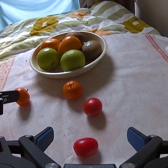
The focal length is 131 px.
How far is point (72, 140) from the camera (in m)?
0.205
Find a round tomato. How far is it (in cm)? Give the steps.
Position in the image: (92, 106)
Opposite edges: (92, 97), (92, 117)
Size in the image = 117 - 97 = 20 px
True size ≈ 3.3 cm
Distance from the camera = focal length * true size / size in the image = 131 * 3.3 / 20 = 21.6 cm
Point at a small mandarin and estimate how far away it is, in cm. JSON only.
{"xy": [23, 99], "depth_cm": 23.9}
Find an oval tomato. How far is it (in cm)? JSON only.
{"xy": [85, 146], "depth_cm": 17.4}
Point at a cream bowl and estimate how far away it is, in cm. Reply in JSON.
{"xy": [105, 47], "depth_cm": 29.4}
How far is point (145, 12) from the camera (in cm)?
101.2
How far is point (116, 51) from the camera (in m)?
0.339
